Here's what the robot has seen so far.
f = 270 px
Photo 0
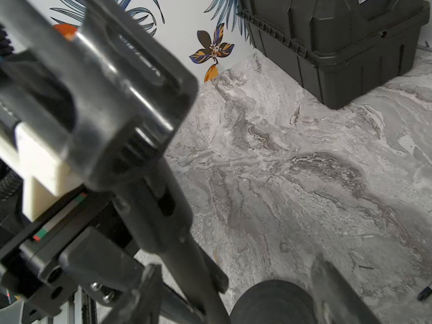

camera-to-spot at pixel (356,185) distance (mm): 365
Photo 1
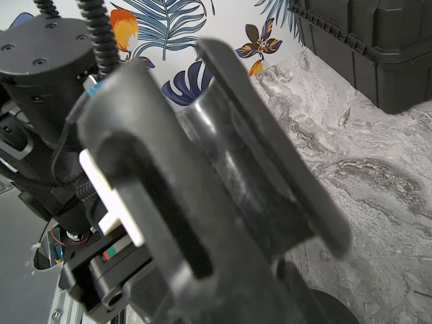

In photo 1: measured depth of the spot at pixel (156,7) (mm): 604
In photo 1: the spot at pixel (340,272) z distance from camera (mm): 297
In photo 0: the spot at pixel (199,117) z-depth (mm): 611
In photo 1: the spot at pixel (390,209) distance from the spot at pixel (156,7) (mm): 602
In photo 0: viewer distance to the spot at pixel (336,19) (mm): 355
